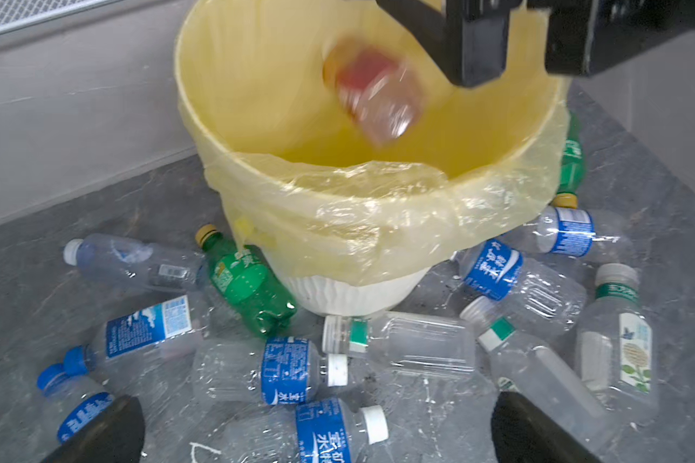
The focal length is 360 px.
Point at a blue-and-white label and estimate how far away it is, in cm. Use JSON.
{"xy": [490, 277], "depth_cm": 42.3}
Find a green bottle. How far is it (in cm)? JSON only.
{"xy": [242, 277], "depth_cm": 42.2}
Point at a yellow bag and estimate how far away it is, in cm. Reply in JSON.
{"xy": [350, 212], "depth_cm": 18.1}
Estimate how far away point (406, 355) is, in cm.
38.4
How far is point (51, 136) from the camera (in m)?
0.495
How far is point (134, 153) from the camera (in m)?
0.573
